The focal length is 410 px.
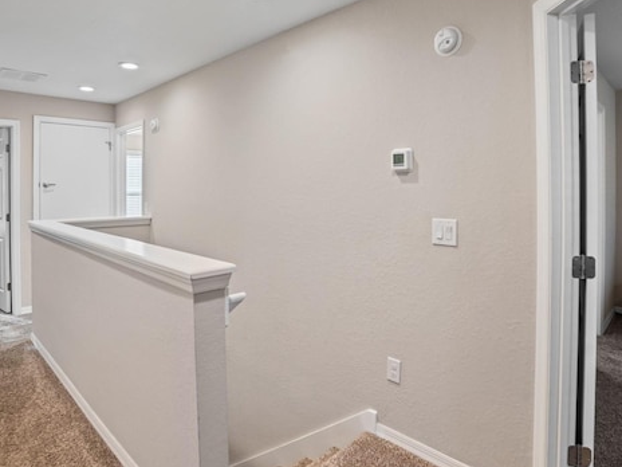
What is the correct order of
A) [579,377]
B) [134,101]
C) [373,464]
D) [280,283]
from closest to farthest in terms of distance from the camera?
[579,377]
[373,464]
[280,283]
[134,101]

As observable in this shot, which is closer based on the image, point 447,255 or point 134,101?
point 447,255

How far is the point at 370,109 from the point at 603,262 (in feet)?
11.0

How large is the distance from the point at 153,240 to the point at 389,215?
3011 mm

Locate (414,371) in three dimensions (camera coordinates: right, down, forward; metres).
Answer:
(0.52, 0.68, 2.09)

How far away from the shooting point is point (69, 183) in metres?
4.73

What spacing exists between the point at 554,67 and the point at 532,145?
296mm

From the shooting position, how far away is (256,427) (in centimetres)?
320

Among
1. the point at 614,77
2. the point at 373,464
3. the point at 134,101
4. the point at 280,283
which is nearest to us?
the point at 373,464

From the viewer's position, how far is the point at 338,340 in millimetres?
2494

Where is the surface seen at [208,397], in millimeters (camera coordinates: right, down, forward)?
(-335, 533, 1369)

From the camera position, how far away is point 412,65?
6.59 ft

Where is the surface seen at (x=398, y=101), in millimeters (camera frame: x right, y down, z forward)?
(453, -684, 2076)

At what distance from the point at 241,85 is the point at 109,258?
181cm

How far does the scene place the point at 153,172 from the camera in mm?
4286

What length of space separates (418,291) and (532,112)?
3.14 ft

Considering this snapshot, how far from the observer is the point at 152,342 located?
61.8 inches

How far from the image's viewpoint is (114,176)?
5045 mm

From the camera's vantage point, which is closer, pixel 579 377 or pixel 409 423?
pixel 579 377

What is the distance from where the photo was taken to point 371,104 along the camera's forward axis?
2207mm

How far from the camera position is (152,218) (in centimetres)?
434

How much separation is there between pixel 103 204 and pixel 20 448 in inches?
136

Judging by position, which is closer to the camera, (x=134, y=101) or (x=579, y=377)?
(x=579, y=377)
